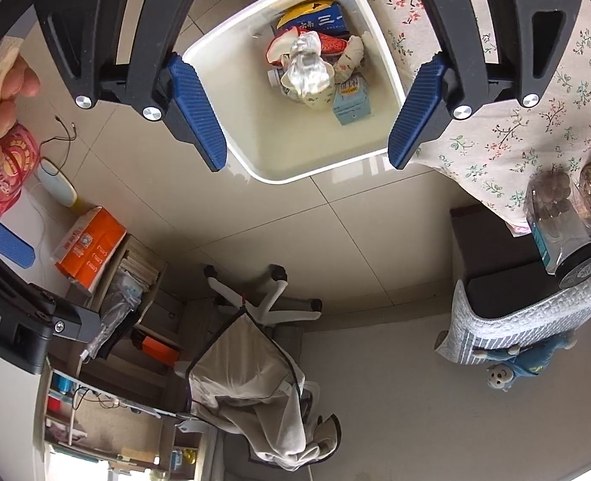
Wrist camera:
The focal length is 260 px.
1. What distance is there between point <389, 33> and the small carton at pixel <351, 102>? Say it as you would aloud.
One hundred thirty-one millimetres
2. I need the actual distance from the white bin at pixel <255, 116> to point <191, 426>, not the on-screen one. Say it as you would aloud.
One thousand five hundred thirty-two millimetres
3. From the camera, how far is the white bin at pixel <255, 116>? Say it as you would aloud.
Three hundred sixty-six millimetres
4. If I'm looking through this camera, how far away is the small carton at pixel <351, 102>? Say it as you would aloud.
Three hundred twenty-two millimetres
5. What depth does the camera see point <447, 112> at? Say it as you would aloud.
Sixty-eight millimetres
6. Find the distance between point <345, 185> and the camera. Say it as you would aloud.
Six hundred eighty-three millimetres
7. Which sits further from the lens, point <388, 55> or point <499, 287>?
Point <499, 287>
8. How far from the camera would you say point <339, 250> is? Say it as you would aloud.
Nine hundred twelve millimetres
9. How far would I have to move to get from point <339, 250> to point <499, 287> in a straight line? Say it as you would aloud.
Five hundred fifty-five millimetres
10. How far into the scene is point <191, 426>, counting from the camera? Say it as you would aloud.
One thousand one hundred ten millimetres
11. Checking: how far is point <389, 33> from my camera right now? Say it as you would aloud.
One hundred ninety-four millimetres
